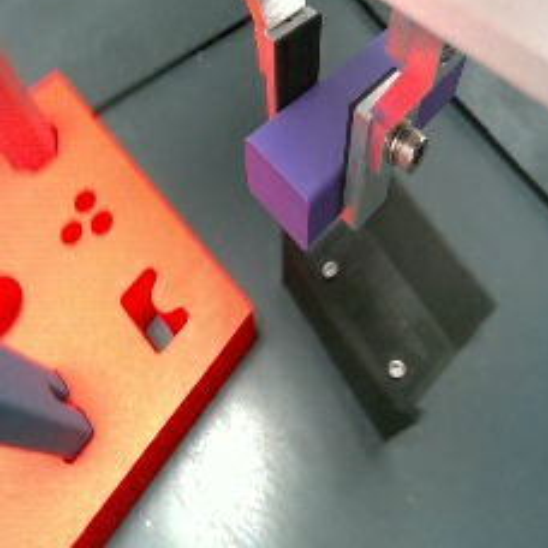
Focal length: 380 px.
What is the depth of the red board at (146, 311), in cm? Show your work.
True size ≈ 14.6 cm
Edges: (22, 311), (251, 311)
Apparent size = 251 - 22 = 229 px
Distance from the camera = focal length × true size / apparent size = 380 × 14.6 / 229 = 24.2 cm
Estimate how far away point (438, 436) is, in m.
0.271
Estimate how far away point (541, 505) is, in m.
0.258
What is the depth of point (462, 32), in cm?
6.3
